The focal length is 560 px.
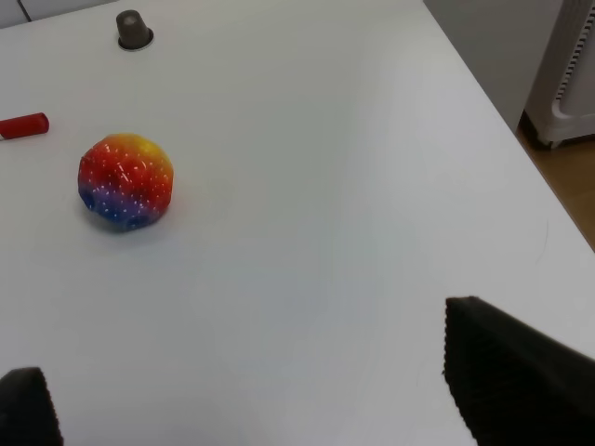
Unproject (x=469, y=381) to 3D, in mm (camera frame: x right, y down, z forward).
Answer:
(34, 30, 111)

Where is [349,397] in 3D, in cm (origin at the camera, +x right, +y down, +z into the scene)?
(3.2, 10.2, 33.6)

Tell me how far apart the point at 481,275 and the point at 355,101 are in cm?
19.6

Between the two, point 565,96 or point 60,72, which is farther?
point 565,96

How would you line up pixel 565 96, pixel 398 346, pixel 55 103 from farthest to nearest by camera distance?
1. pixel 565 96
2. pixel 55 103
3. pixel 398 346

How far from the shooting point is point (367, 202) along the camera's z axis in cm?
42.4

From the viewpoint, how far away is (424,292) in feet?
1.229

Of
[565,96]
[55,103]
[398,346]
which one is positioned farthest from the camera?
[565,96]

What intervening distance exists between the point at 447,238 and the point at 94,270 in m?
0.253

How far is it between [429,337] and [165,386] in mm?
167

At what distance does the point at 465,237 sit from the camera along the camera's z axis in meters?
0.398

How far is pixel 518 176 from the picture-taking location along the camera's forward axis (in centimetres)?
42.8

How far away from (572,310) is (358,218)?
0.500 feet

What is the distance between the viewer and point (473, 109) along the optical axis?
47.5 centimetres

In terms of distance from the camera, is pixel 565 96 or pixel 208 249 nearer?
pixel 208 249

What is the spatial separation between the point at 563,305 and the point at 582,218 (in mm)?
1006

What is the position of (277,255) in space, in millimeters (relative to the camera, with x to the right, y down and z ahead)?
(-13, 21, 400)

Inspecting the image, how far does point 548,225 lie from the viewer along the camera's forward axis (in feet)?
1.310

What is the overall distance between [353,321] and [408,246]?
0.071m

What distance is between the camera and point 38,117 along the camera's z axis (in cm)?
48.4

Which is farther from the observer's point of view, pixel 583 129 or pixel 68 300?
pixel 583 129

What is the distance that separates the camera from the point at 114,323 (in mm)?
377

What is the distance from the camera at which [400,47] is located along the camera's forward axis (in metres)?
0.532
